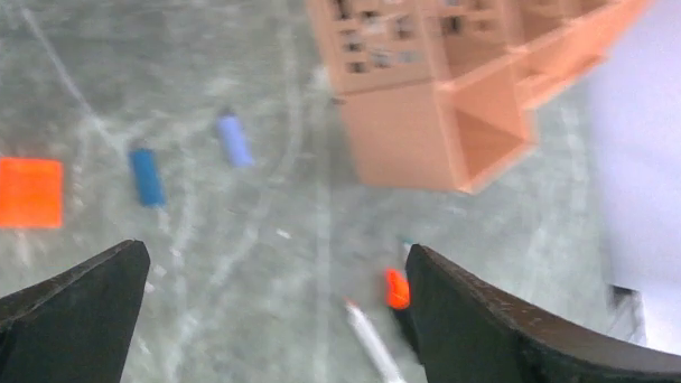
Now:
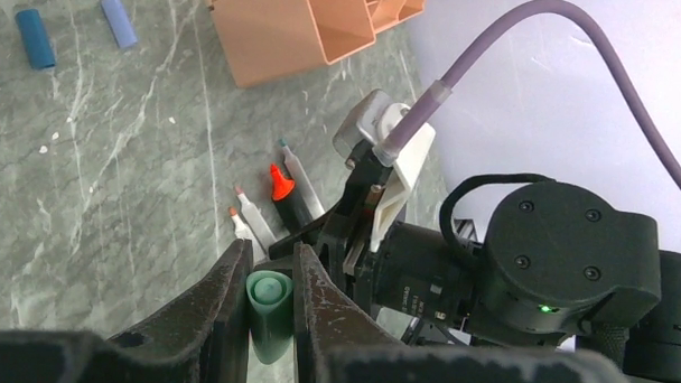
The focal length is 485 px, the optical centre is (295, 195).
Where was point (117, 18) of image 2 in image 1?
[230, 139]
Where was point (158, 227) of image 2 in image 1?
[259, 350]
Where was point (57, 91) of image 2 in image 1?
[165, 224]
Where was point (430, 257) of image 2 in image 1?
out of view
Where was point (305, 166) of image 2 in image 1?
hidden
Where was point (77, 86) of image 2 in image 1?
[185, 215]
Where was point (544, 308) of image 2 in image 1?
out of view
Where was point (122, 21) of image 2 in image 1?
[235, 142]
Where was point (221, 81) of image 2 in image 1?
[343, 181]
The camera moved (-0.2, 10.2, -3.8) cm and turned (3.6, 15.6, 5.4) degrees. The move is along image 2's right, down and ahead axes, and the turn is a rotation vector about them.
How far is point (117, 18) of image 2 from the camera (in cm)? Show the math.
Match in image 1: (230, 139)
Lens distortion: small
Without the rotation = (230, 139) rotated by (-3.6, -15.6, -5.4) degrees = (84, 180)
Parallax in y = 180 - 18 = 162 px
Pixels from centre = 180 - 195 = -15 px
Depth = (focal length * move down - pixels from centre * move ahead) / parallax = (485 * 10.2 - (-15) * (-3.8)) / 162 = (4947 - 57) / 162 = 4890 / 162 = 30.2 cm
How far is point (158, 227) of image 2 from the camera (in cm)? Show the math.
Match in image 1: (259, 350)
Lens distortion: small
Without the rotation = (259, 350) rotated by (-3.6, -15.6, -5.4) degrees = (136, 404)
Parallax in y = 404 - 227 = 177 px
Pixels from centre = 404 - 195 = 209 px
Depth = (focal length * move down - pixels from centre * move ahead) / parallax = (485 * 10.2 - 209 * (-3.8)) / 177 = (4947 - (-794.2)) / 177 = 5741.2 / 177 = 32.4 cm
